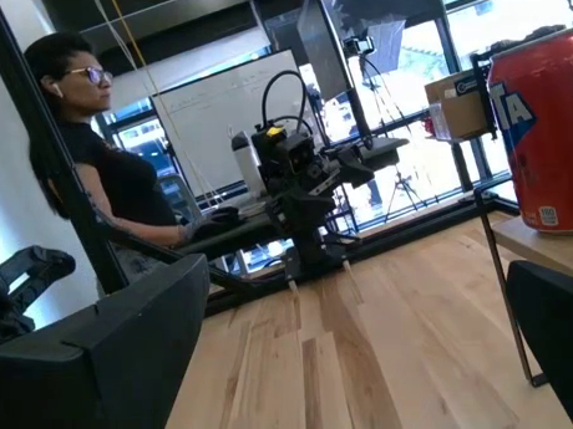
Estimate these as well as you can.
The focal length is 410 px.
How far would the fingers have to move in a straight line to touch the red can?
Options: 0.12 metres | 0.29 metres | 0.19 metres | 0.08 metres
0.19 metres

